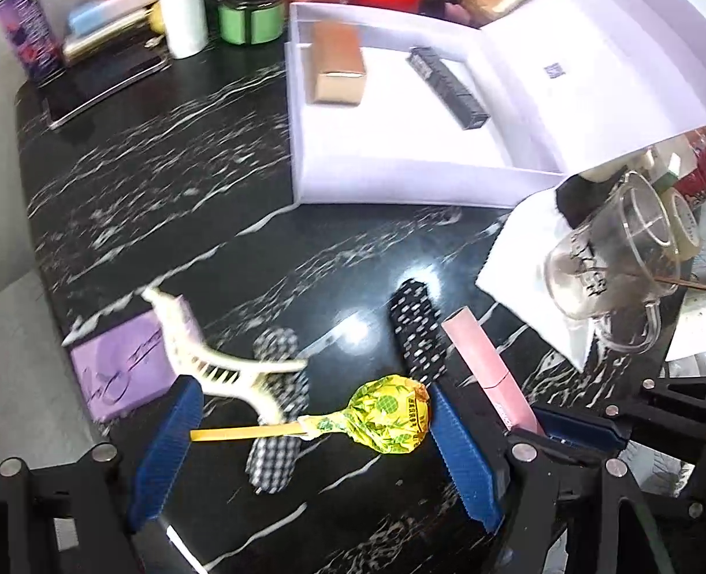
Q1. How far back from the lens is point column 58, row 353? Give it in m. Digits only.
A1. 0.416

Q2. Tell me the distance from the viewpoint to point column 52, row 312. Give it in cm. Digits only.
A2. 19.3

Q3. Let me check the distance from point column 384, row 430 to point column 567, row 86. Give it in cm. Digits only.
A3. 33.8

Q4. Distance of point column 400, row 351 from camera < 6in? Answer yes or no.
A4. No

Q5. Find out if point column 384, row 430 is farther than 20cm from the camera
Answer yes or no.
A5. No

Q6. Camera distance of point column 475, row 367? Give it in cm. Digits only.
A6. 15.9

